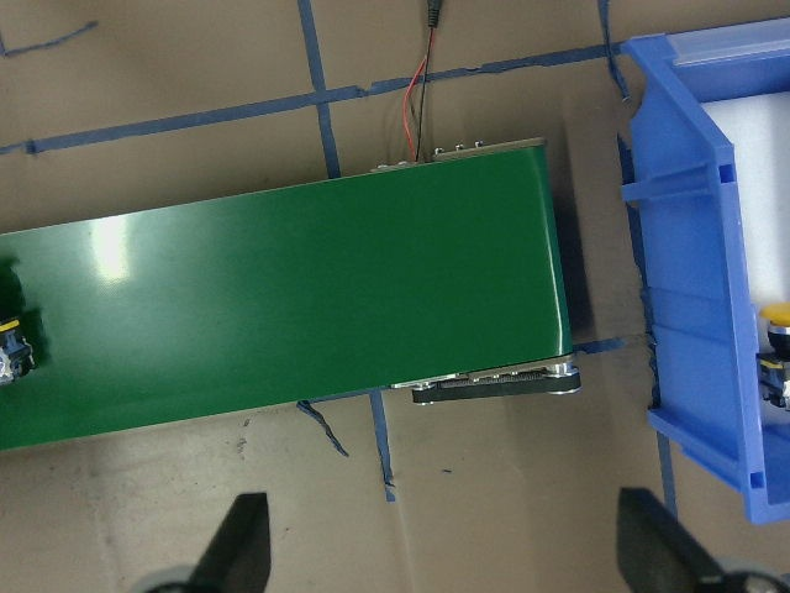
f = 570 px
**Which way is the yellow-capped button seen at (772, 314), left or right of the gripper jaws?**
right

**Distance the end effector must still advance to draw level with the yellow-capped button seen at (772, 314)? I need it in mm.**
278 mm forward.

